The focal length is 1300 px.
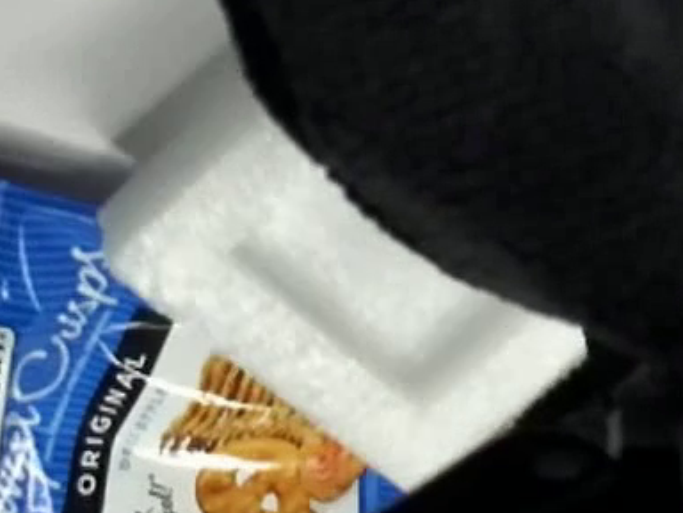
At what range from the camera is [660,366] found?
0.132 meters

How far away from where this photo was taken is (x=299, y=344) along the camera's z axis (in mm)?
346

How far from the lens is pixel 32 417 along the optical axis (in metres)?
0.359

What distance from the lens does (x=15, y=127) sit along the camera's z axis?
1.117 feet

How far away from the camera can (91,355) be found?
1.170 ft

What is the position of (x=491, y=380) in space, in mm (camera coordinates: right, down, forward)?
(42, 34, 362)

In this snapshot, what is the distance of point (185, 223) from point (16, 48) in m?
0.059

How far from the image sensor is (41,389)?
35.6 centimetres

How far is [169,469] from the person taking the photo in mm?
380

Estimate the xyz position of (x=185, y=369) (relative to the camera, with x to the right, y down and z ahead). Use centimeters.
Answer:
(-4.1, 3.1, 36.6)

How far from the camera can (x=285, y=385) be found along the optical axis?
353mm

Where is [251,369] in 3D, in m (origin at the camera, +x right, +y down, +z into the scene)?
(-0.023, 0.030, 0.350)

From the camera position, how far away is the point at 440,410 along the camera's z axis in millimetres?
362
